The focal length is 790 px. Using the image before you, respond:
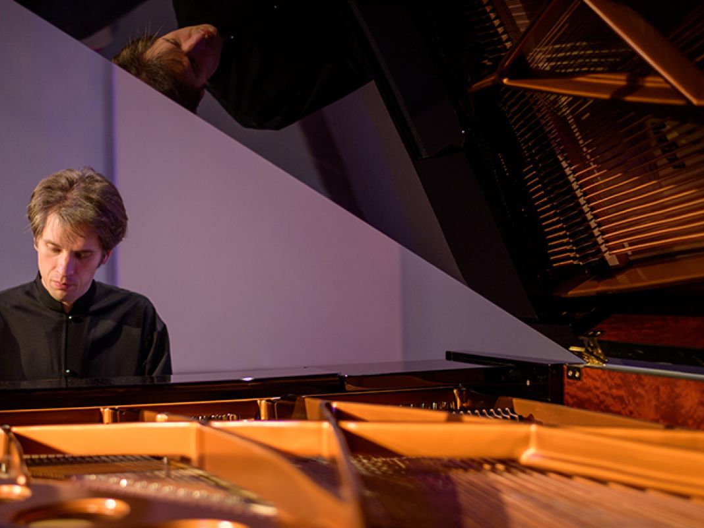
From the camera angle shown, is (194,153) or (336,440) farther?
(194,153)

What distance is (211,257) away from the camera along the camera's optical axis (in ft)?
13.9

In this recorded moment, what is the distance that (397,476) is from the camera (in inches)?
54.8

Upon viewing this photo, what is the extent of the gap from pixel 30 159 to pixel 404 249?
2102 mm

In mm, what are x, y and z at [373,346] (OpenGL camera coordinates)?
(118, -470, -4499)

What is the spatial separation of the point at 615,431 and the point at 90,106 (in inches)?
134

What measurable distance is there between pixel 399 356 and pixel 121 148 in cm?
193

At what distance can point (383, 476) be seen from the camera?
139cm

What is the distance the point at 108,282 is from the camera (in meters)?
4.12

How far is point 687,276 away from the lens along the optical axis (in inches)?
63.6

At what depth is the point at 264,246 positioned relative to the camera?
4343 millimetres

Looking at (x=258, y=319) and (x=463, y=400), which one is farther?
(x=258, y=319)

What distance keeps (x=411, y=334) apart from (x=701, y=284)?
9.67 feet

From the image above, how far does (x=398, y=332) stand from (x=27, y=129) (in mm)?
2276

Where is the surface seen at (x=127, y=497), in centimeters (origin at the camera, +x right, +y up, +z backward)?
(-29, -30, -101)

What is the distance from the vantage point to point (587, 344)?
189 centimetres

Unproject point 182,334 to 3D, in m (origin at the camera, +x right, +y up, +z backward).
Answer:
(-0.91, -0.38, -4.17)

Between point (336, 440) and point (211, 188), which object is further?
point (211, 188)

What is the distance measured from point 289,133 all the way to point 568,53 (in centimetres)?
82

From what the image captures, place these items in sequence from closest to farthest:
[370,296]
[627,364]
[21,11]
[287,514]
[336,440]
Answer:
[287,514] → [336,440] → [627,364] → [21,11] → [370,296]

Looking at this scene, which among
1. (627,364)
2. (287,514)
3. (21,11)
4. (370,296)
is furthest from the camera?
(370,296)

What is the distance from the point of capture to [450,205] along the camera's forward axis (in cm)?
207

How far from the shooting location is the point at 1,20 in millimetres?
3756
